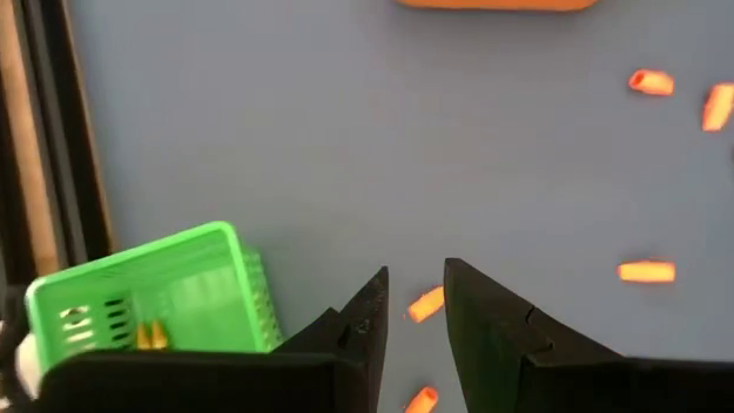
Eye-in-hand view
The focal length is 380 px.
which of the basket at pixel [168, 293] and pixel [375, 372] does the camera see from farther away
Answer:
basket at pixel [168, 293]
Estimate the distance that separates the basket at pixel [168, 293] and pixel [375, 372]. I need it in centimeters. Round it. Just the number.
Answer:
22
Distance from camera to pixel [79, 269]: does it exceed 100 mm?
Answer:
yes
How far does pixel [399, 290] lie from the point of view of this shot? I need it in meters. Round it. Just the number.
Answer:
0.23
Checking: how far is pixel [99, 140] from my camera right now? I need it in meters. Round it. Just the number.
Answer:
0.26
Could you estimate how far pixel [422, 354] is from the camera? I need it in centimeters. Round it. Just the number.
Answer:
23
